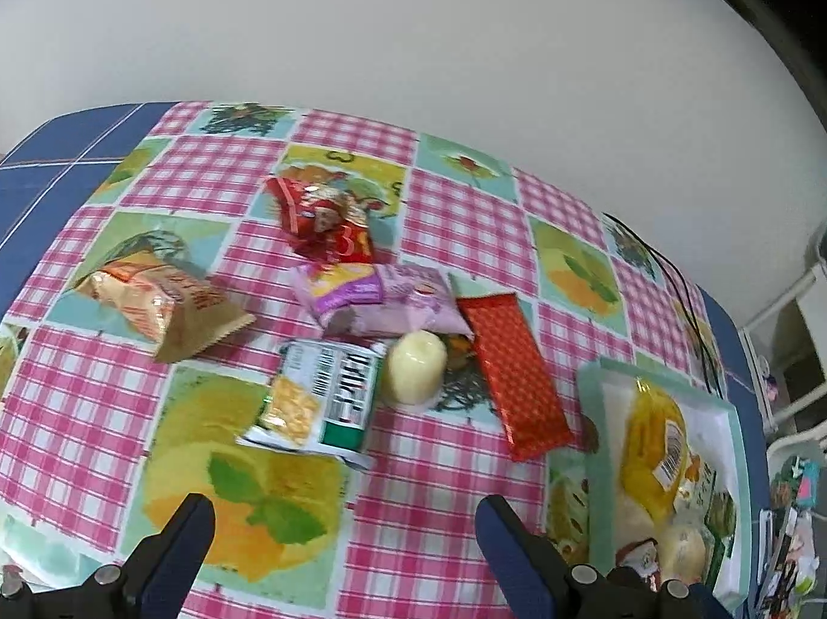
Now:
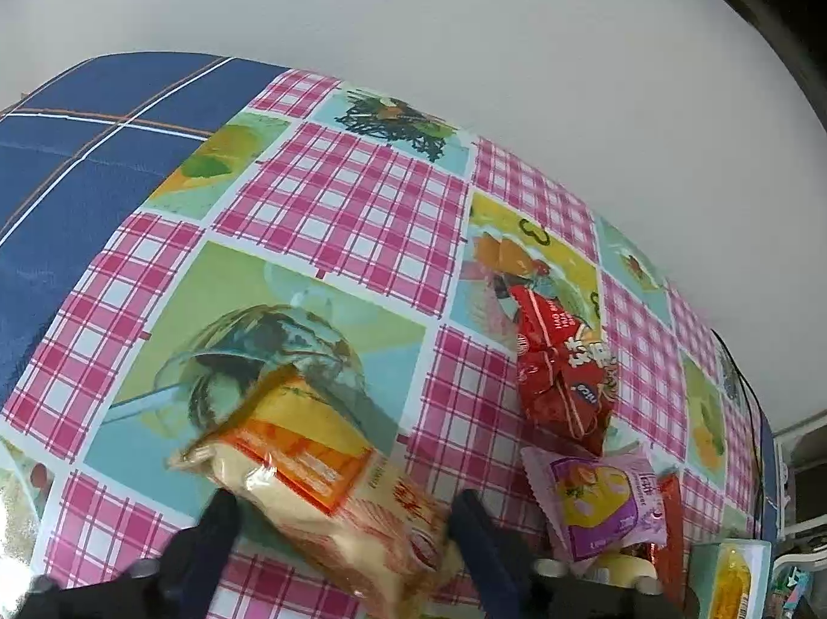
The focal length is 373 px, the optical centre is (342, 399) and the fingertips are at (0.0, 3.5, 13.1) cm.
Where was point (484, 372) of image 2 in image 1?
[272, 239]
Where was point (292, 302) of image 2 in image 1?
[155, 228]
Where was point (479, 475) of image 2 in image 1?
[262, 292]
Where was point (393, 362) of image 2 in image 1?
[207, 243]
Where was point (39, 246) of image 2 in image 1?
[29, 235]
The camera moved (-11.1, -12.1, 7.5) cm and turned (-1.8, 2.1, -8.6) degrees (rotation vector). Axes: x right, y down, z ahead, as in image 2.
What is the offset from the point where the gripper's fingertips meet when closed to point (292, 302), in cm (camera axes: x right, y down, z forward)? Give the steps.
In image 1: (155, 228)
Lens distortion: too large to triangulate
Depth ≈ 15.8 cm
Right of the camera = (x - centre x) * depth / focal length = (292 - 342) * 15.8 / 373 = -2.1 cm
Down from the camera = (y - centre y) * depth / focal length = (302 - 399) * 15.8 / 373 = -4.1 cm
Offset = (right, down, depth) - fingertips = (-2.1, -4.1, 15.8) - (0.0, 3.5, 13.1) = (-2.1, -7.6, 2.7) cm
Between the fingers? no
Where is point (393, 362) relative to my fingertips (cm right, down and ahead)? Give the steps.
In image 1: (207, 243)
Lens distortion: too large to triangulate
Depth ≈ 16.1 cm
Right of the camera = (x - centre x) * depth / focal length = (393 - 342) * 16.1 / 373 = 2.2 cm
Down from the camera = (y - centre y) * depth / focal length = (362 - 399) * 16.1 / 373 = -1.6 cm
Offset = (right, down, depth) - fingertips = (2.2, -1.6, 16.1) - (0.0, 3.5, 13.1) = (2.2, -5.1, 3.0) cm
Between the fingers? no
